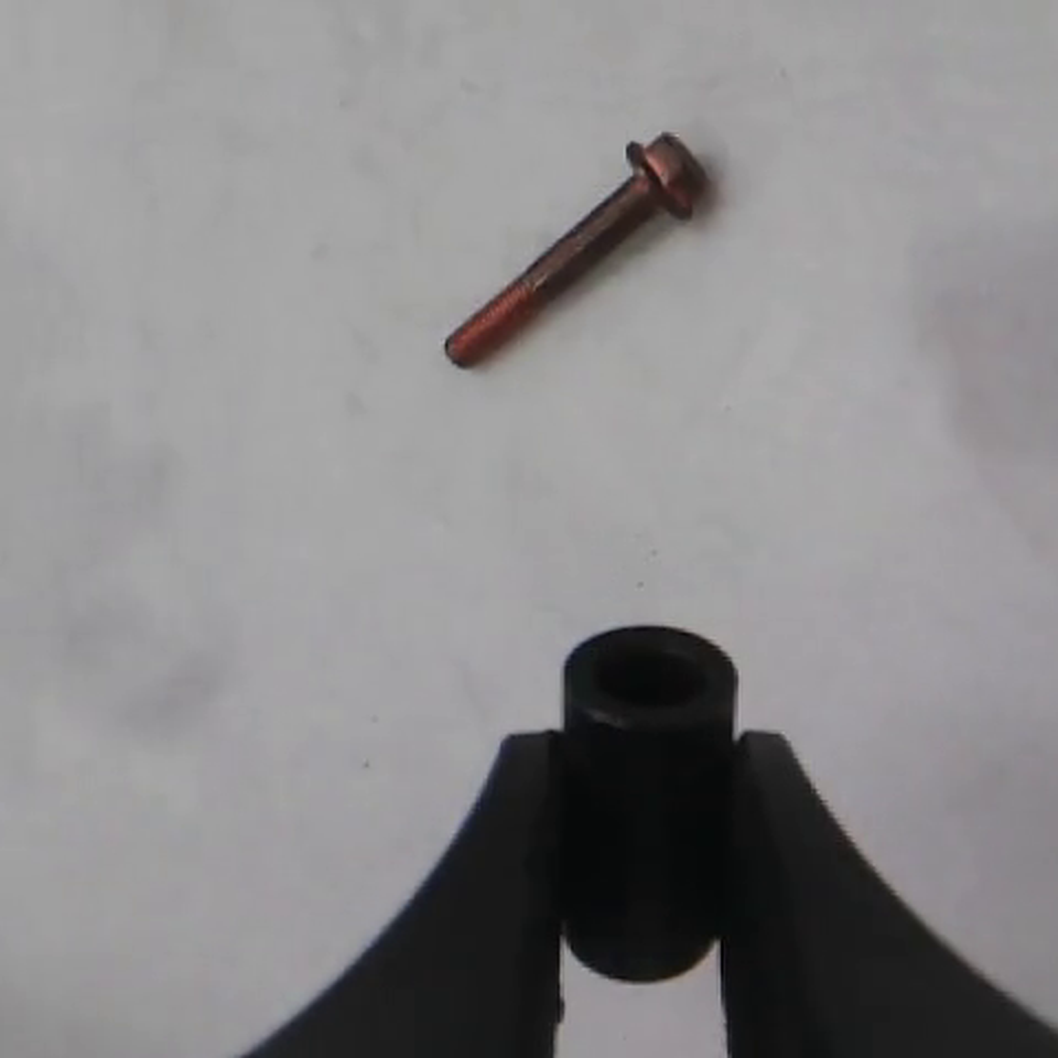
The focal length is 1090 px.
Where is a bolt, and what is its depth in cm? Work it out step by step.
Location: (576, 250)
Endpoints: (506, 343), (689, 149)
Apparent size = sqrt((689 - 506)^2 + (343 - 149)^2) = 267 px
Real size ≈ 5.8 cm
Depth = focal length * real size / apparent size = 1090 * 5.8 / 267 = 23.7 cm
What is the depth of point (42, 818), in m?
0.297
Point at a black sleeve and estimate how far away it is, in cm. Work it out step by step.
Location: (644, 838)
Endpoints: (649, 627), (649, 981)
Apparent size = 981 - 627 = 354 px
Real size ≈ 3.5 cm
Depth = focal length * real size / apparent size = 1090 * 3.5 / 354 = 10.8 cm
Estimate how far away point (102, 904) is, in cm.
29.3
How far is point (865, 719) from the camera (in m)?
0.228
